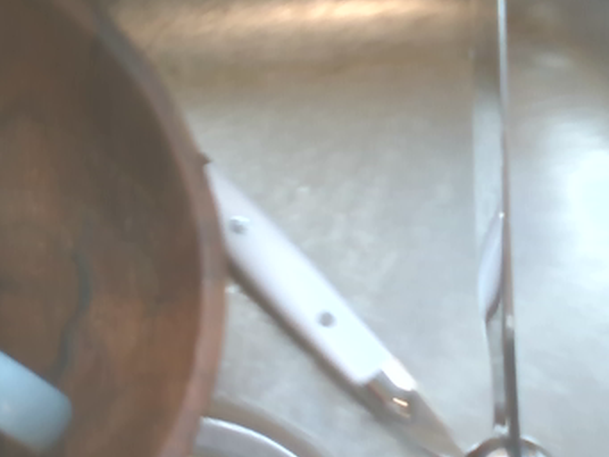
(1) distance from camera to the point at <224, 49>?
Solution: 310 mm.
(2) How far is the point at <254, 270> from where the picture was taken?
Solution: 302 mm.
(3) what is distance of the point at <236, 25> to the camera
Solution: 309 mm.
